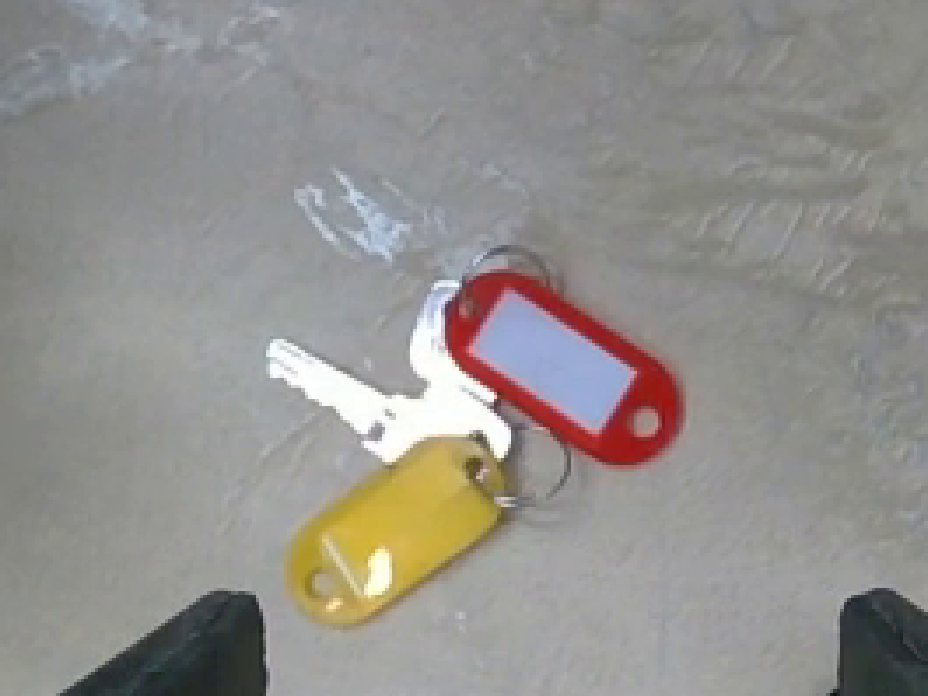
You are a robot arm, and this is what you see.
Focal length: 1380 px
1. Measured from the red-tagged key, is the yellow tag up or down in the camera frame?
Down
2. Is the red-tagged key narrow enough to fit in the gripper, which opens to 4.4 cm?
Yep
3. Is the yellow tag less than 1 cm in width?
Nope
